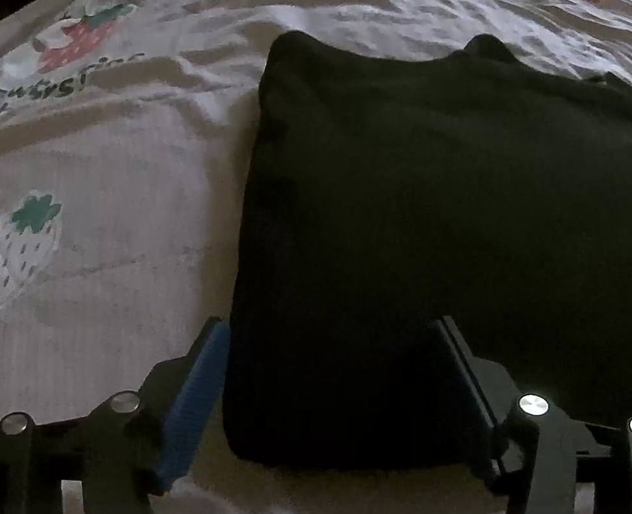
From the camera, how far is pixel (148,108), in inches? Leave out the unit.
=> 8.5
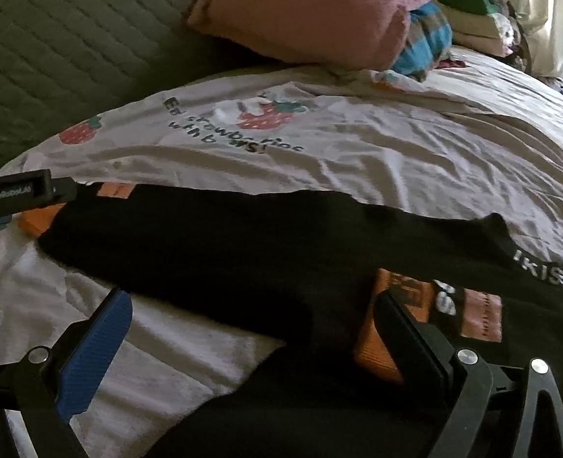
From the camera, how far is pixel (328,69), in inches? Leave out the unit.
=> 21.6
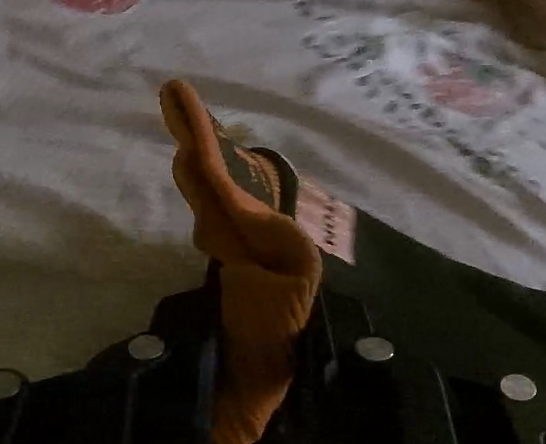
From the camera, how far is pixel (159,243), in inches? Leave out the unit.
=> 7.5
